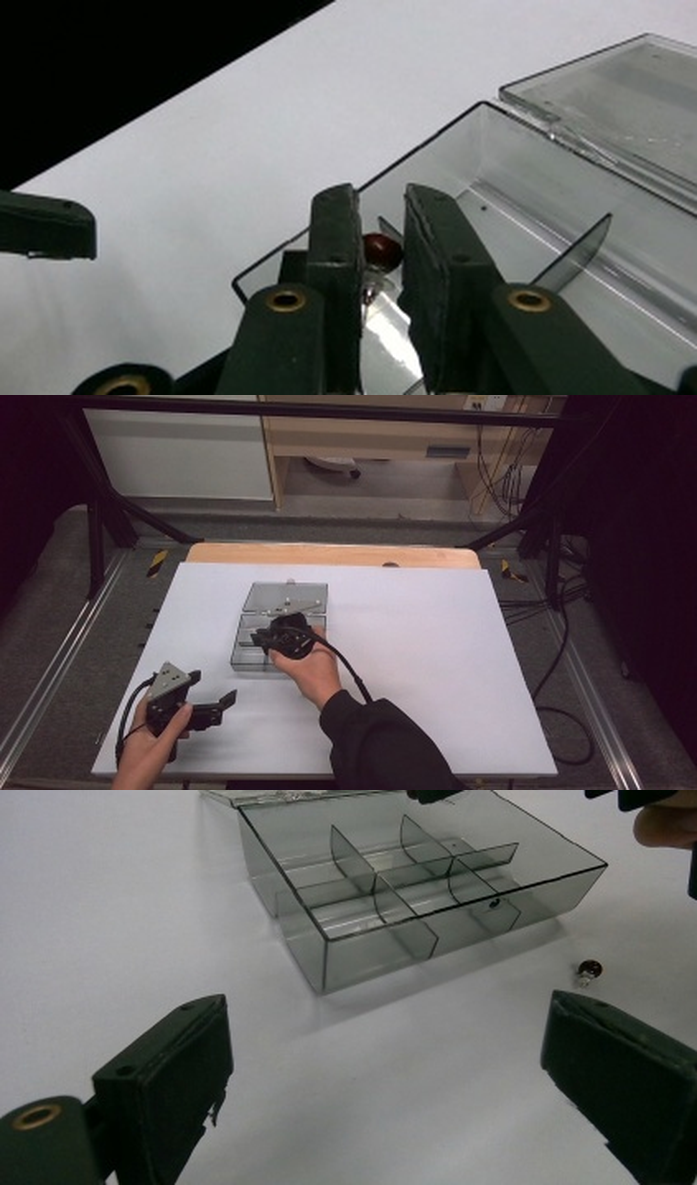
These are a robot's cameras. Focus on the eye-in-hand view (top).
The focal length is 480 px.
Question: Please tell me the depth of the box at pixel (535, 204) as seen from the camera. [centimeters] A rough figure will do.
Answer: 20

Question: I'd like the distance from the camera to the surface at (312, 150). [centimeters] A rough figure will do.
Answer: 26

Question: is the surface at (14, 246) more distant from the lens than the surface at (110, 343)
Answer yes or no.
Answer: no

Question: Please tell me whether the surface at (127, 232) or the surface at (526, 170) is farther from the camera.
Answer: surface at (127, 232)

